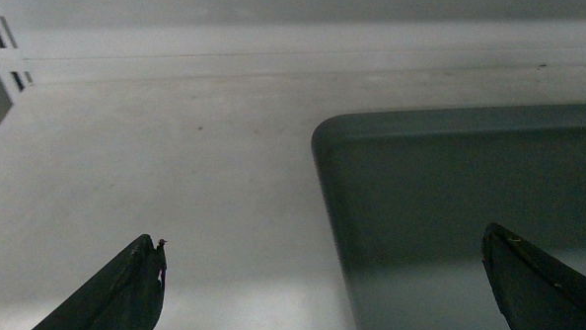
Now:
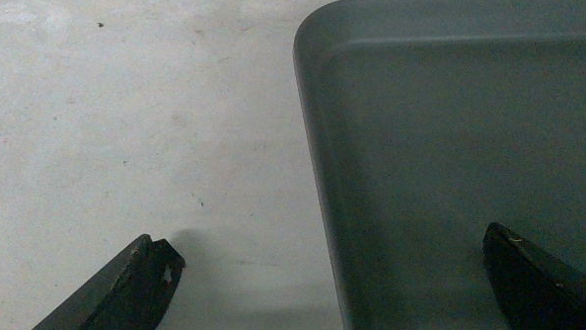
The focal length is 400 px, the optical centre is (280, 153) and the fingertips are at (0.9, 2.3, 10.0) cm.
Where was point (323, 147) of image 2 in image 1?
[329, 195]
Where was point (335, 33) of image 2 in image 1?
[333, 132]
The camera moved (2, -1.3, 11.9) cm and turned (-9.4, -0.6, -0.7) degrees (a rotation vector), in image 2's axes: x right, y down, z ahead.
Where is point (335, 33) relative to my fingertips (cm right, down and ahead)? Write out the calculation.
In image 1: (333, 132)
Lens distortion: small
Corrected for the turn = (333, 132) rotated by (9.4, 0.6, 0.7) degrees = (339, 66)
Parallax in y = 66 - 33 = 33 px
Pixels from centre = 66 - 153 = -87 px
Depth = (focal length * move down - pixels from centre * move ahead) / parallax = (400 * (-1.3) - (-87) * 11.9) / 33 = (-520 - (-1035.3)) / 33 = 515.3 / 33 = 15.6 cm
Right of the camera = (x - centre x) * depth / focal length = (335 - 280) * 15.6 / 400 = 2.1 cm
Down from the camera = (y - centre y) * depth / focal length = (33 - 153) * 15.6 / 400 = -4.7 cm
Offset = (right, down, depth) - fingertips = (2.1, -4.7, 15.6) - (0.9, 2.3, 10.0) = (1.2, -7.0, 5.6) cm
Between the fingers? no
